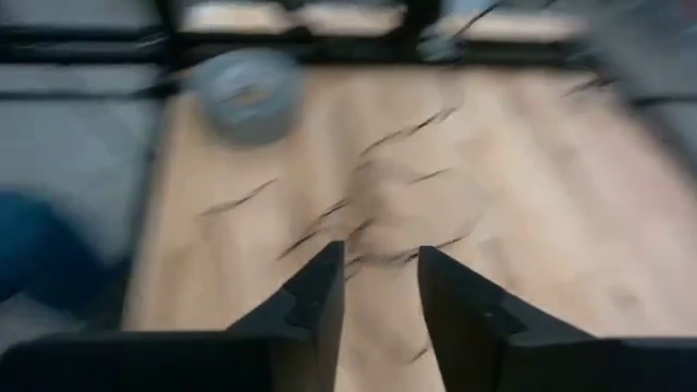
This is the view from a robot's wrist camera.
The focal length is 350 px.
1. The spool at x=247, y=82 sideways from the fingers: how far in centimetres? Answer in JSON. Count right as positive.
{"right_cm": -15.2}
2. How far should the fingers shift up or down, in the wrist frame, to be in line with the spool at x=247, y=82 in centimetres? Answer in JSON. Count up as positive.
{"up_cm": 3.5}
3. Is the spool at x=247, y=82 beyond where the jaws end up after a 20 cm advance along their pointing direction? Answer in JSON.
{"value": true}
